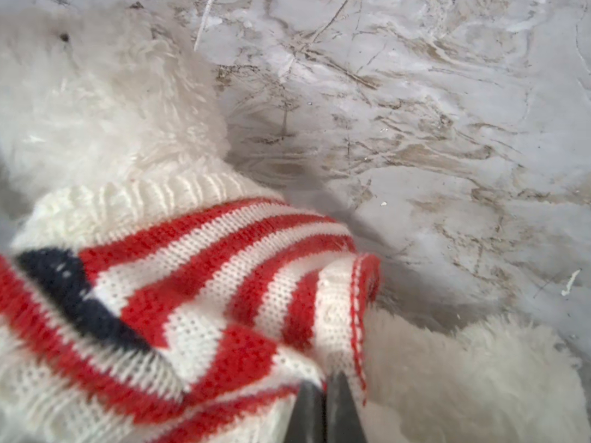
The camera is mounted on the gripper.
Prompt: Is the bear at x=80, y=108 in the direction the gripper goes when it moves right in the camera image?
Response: No

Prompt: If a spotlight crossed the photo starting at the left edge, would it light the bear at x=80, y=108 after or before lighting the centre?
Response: Before

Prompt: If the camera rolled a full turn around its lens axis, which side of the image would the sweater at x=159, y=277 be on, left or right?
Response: Left

